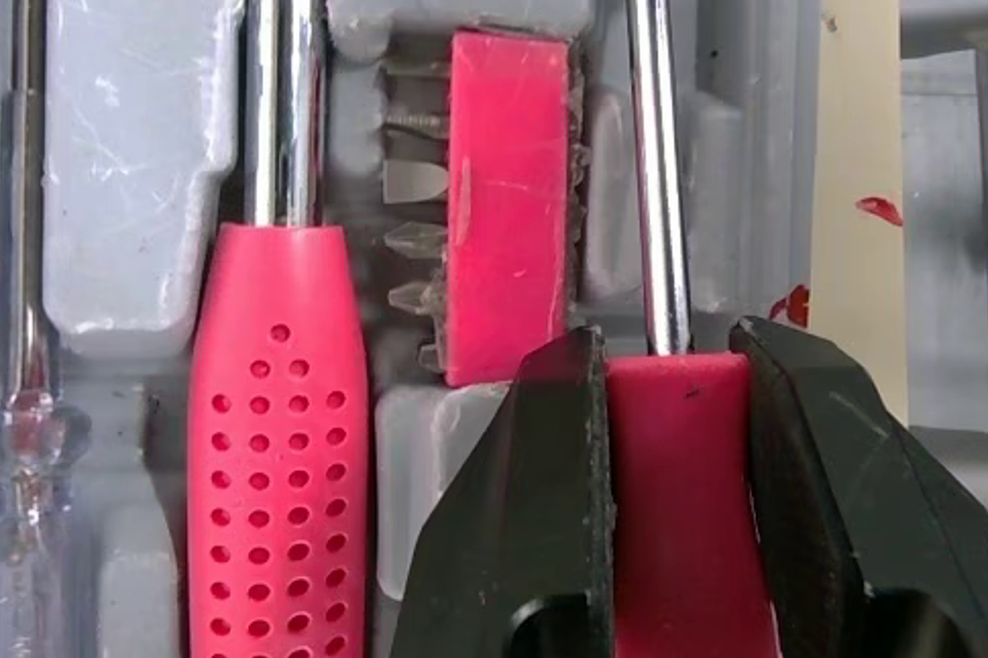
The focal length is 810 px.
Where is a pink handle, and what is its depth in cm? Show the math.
Pixel: (278, 381)
Edge pixels: (190, 491), (365, 491)
Size in pixels = 365 − 190 = 175 px
Real size ≈ 2.0 cm
Distance = focal length × real size / size in pixels = 810 × 2.0 / 175 = 9.3 cm
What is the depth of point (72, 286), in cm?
9.3
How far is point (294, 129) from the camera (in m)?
0.099
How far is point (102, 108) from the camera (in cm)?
9.3
